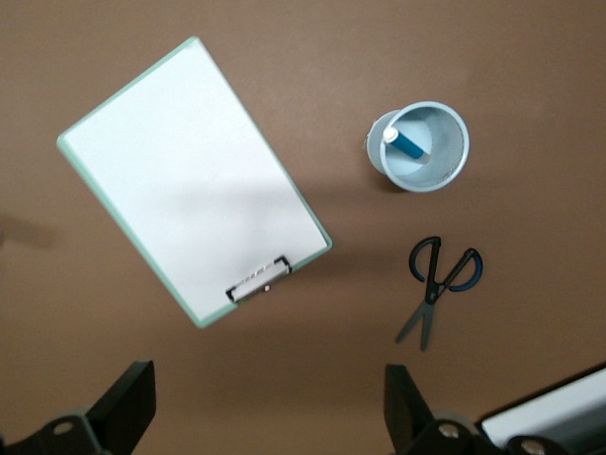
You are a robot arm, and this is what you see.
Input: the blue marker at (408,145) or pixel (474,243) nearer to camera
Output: The blue marker at (408,145).
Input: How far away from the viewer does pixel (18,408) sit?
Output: 57.6 cm.
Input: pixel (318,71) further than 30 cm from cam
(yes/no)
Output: Yes.
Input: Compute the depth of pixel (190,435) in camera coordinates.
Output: 58.4 cm.
